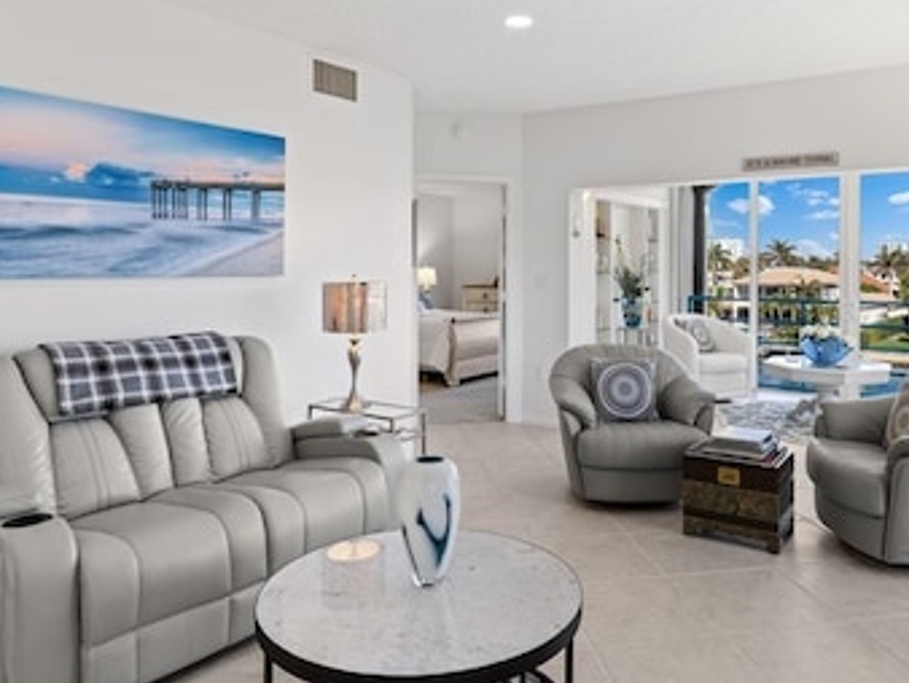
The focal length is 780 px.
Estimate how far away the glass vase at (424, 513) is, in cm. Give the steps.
Endpoints: (427, 454), (427, 587)
Real size ≈ 37.9 cm
Size in the image = 587 - 454 = 133 px
Distance from the camera = focal length · real size / size in the image = 780 · 37.9 / 133 = 222.3 cm
